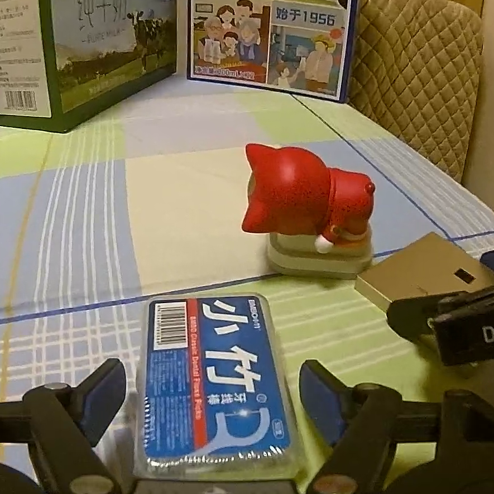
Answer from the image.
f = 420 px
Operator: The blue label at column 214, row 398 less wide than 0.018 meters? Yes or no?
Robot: no
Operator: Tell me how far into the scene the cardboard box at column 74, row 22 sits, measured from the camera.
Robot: approx. 35.3 centimeters
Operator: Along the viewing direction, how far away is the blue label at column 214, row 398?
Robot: approx. 12.9 centimeters
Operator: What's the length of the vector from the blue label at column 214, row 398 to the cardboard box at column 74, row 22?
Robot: approx. 39.1 centimeters
